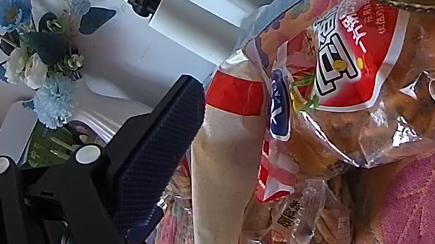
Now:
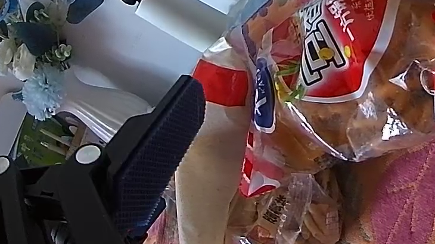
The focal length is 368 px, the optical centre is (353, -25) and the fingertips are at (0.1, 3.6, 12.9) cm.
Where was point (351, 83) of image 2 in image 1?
[363, 93]
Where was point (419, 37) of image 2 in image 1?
[428, 49]
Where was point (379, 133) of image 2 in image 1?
[390, 140]
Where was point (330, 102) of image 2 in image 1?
[343, 111]
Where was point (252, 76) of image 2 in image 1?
[267, 87]
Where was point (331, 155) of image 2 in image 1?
[343, 161]
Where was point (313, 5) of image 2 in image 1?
[326, 19]
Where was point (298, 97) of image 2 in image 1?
[312, 106]
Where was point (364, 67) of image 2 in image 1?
[376, 78]
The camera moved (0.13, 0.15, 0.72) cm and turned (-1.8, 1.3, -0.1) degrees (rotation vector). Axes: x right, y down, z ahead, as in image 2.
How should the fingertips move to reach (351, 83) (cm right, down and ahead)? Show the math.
In image 1: (363, 93)
Lens distortion: small
With the camera's turn undone = (363, 93) rotated by (1.8, -1.3, 0.1) degrees = (354, 80)
Disparity in x = 354 − 351 = 3 px, too small to triangulate
Depth ≈ 12.6 cm
Right of the camera = (x − centre x) × depth ÷ focal length = (351 − 353) × 12.6 ÷ 368 = -0.1 cm
Down from the camera = (y − centre y) × depth ÷ focal length = (83 − (-25)) × 12.6 ÷ 368 = 3.7 cm
Offset = (right, down, depth) − fingertips = (-0.1, 3.7, 12.6) − (0.1, 3.6, 12.9) = (-0.2, 0.1, -0.3) cm
Would closing now pinch that exact spot? yes
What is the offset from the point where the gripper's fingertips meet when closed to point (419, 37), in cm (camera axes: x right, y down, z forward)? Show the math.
In image 1: (428, 49)
Lens distortion: small
With the camera's turn undone = (428, 49) rotated by (1.8, -1.3, 0.1) degrees = (419, 37)
Disparity in x = 419 − 419 = 0 px, too small to triangulate
Depth ≈ 11.6 cm
Right of the camera = (x − centre x) × depth ÷ focal length = (419 − 353) × 11.6 ÷ 368 = 2.1 cm
Down from the camera = (y − centre y) × depth ÷ focal length = (37 − (-25)) × 11.6 ÷ 368 = 2.0 cm
Offset = (right, down, depth) − fingertips = (2.1, 2.0, 11.6) − (0.1, 3.6, 12.9) = (2.0, -1.6, -1.3) cm
Would closing now pinch that exact spot? no
